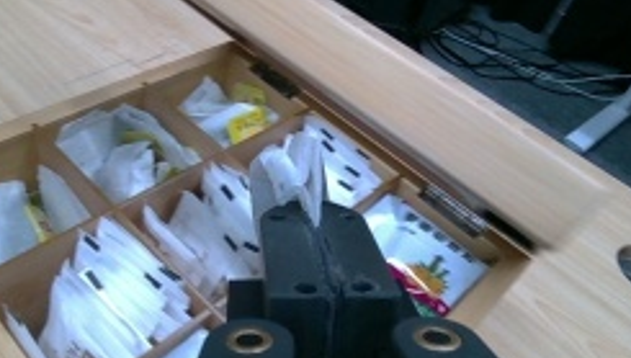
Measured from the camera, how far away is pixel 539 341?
35.5 centimetres

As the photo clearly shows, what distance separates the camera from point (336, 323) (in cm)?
7.9

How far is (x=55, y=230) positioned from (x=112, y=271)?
61mm

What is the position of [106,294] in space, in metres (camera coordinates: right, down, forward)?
(-0.087, 0.049, 0.225)

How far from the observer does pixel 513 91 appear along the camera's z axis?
1.92 metres

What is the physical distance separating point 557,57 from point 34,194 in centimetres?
215.7

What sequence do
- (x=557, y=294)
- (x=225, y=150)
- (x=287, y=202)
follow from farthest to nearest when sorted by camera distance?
1. (x=557, y=294)
2. (x=225, y=150)
3. (x=287, y=202)

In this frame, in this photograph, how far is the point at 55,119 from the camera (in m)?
0.28

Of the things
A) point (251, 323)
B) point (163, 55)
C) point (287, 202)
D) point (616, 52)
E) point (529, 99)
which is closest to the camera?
point (251, 323)

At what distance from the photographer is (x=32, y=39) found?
442mm

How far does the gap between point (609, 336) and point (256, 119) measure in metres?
0.26

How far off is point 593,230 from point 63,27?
45.8 centimetres

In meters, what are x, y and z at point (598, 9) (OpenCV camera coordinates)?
(0.951, -0.573, 2.023)

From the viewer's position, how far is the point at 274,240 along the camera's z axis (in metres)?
0.10

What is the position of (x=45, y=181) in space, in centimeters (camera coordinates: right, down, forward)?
(-13.9, 0.1, 27.5)

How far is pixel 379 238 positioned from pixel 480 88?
5.532ft

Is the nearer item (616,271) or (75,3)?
(616,271)

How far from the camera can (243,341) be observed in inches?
2.78

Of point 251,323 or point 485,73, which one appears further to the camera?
point 485,73

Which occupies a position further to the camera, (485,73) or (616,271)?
(485,73)

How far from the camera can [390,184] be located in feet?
1.02

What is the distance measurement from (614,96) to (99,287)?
2.13 m

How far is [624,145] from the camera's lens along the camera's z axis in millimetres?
1836
